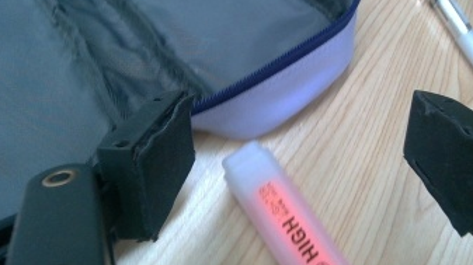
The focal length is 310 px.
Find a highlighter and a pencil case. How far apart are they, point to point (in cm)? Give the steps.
Highlighter: at (292, 226), depth: about 12.9 cm
Pencil case: at (215, 30), depth: about 17.8 cm
Difference across the image: about 10.6 cm
Depth difference = 17.8 - 12.9 = 4.9 cm
Total distance = sqrt(difference across the image^2 + depth difference^2) = sqrt(10.6^2 + 4.9^2) = 11.7 cm
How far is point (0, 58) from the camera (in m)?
0.139
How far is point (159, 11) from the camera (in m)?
0.182
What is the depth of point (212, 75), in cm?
16.4
